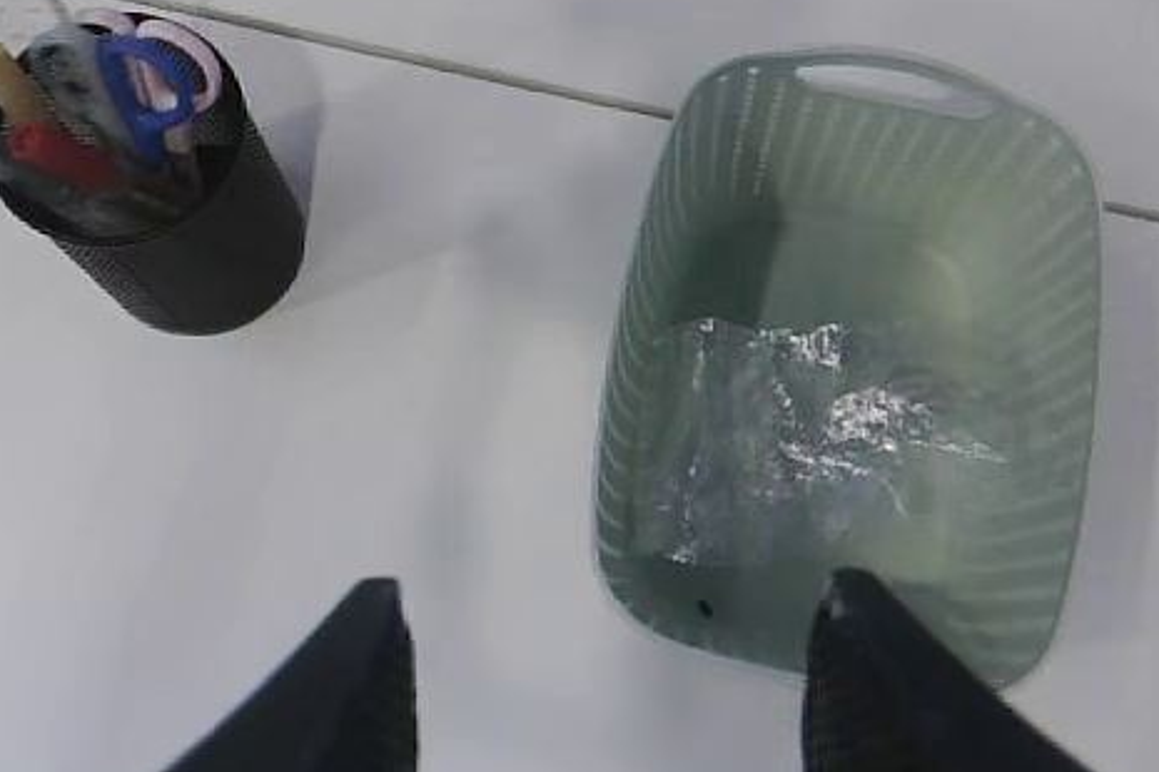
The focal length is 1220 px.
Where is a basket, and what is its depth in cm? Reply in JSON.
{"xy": [848, 364], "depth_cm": 44.4}
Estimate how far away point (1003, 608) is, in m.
0.410
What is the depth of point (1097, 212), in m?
0.413
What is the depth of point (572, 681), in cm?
44.9
